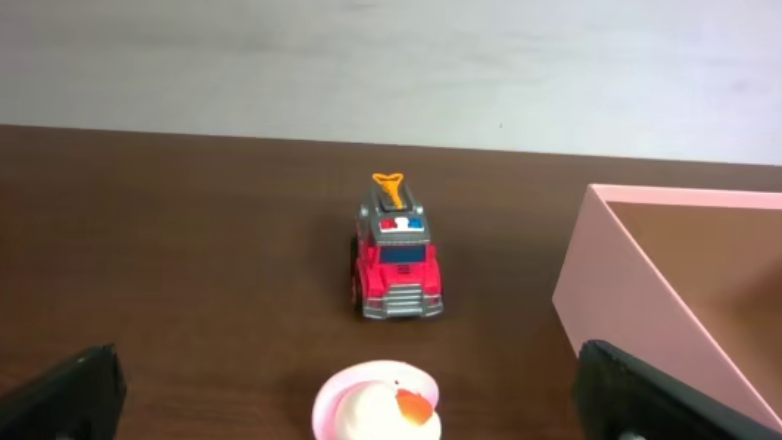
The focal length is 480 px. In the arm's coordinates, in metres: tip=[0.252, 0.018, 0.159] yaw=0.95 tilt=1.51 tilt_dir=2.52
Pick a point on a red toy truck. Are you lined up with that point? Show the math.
Red toy truck: at (398, 281)
Spot straight below the gripper: below the picture
Error right in the picture ≈ 0.037 m
Error up in the picture ≈ 0.196 m
Picture right, in the arm's axes = (cos(yaw), sin(yaw)) = (cos(0.95), sin(0.95)) = (0.582, 0.813)
Picture up, in the arm's axes = (-sin(yaw), cos(yaw)) = (-0.813, 0.582)
Move = error right × picture right + error up × picture up = 0.037 × (0.582, 0.813) + 0.196 × (-0.813, 0.582) = (-0.138, 0.144) m
New position = tip + move = (0.252, 0.018) + (-0.138, 0.144) = (0.114, 0.162) m
Distance to move = √((-0.138)² + 0.144²) = 0.199 m
Lined up (within 0.02 m)? 0.199 ≥ 0.02, so no
